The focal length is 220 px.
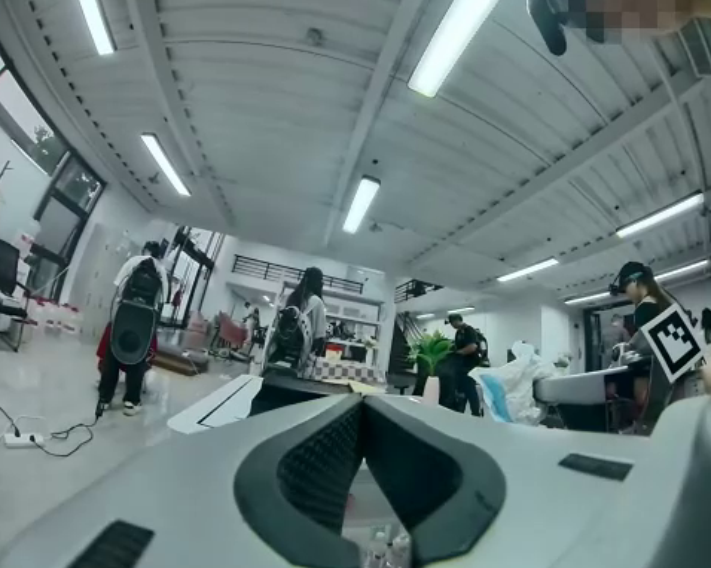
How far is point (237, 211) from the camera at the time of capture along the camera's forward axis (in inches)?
150.73

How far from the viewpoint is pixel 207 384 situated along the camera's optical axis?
2.908 m

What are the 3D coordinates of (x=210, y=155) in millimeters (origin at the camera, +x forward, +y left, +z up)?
(2437, 1923, 1670)

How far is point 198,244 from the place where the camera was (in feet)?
17.381

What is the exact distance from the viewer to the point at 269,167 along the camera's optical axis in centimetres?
260.1

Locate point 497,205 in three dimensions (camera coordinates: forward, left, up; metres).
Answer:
(2.490, -1.825, 1.009)

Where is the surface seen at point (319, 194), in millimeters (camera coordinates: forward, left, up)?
(3038, 525, 1275)

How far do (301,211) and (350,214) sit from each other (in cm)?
117.9

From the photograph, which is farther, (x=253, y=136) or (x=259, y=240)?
(x=259, y=240)

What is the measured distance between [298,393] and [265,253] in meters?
5.861

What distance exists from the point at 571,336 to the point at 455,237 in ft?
15.554

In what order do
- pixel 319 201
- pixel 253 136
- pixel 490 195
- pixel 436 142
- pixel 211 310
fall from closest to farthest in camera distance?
1. pixel 436 142
2. pixel 253 136
3. pixel 490 195
4. pixel 319 201
5. pixel 211 310

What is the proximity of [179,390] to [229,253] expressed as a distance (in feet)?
14.004

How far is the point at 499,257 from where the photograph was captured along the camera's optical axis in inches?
150.47

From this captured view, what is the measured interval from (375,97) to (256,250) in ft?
17.390

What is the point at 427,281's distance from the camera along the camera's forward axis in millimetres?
4660

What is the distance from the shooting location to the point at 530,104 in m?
1.228

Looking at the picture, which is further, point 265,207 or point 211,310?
point 211,310

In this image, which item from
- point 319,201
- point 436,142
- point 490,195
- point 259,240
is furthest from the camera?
point 259,240

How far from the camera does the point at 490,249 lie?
11.750ft

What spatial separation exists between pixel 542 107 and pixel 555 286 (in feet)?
16.373

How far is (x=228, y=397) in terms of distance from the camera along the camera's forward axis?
547 millimetres

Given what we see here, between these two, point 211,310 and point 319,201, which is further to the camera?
point 211,310
